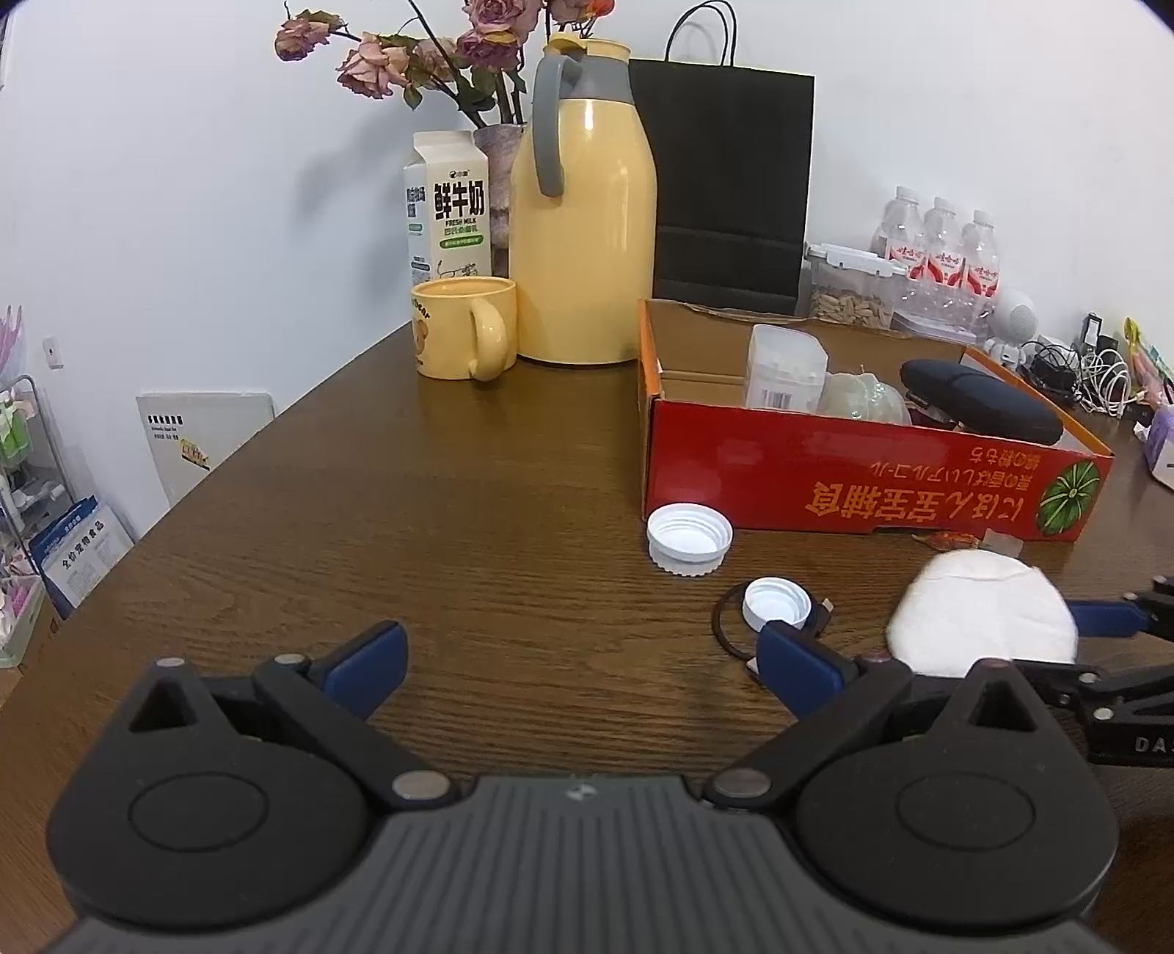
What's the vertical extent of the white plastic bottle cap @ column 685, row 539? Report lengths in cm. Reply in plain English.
As it sits, the white plastic bottle cap @ column 685, row 539 is 1.8 cm tall.

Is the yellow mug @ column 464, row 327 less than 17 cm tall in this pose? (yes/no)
yes

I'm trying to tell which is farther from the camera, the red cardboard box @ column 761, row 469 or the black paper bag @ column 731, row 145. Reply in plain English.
Measured from the camera, the farther of the red cardboard box @ column 761, row 469 and the black paper bag @ column 731, row 145 is the black paper bag.

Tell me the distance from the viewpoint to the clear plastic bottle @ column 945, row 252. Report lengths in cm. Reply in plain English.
The depth of the clear plastic bottle @ column 945, row 252 is 55.5 cm.

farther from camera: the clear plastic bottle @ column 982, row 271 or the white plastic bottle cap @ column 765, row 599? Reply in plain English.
Comparing how far the clear plastic bottle @ column 982, row 271 and the white plastic bottle cap @ column 765, row 599 are from the camera, the farther is the clear plastic bottle.

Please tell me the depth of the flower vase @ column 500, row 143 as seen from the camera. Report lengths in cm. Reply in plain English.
Measured from the camera, the flower vase @ column 500, row 143 is 50.0 cm away.

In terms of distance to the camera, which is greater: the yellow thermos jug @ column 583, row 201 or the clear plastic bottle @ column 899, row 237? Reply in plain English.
Of the yellow thermos jug @ column 583, row 201 and the clear plastic bottle @ column 899, row 237, the camera is farther from the clear plastic bottle.

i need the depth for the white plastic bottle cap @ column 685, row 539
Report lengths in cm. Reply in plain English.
Relative to the camera, the white plastic bottle cap @ column 685, row 539 sits at a depth of 25.0 cm.

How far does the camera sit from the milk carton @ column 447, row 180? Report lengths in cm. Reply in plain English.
The milk carton @ column 447, row 180 sits 48.7 cm from the camera.

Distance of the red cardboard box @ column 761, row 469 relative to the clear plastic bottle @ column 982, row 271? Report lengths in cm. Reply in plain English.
Between the clear plastic bottle @ column 982, row 271 and the red cardboard box @ column 761, row 469, the distance is 60.1 cm.

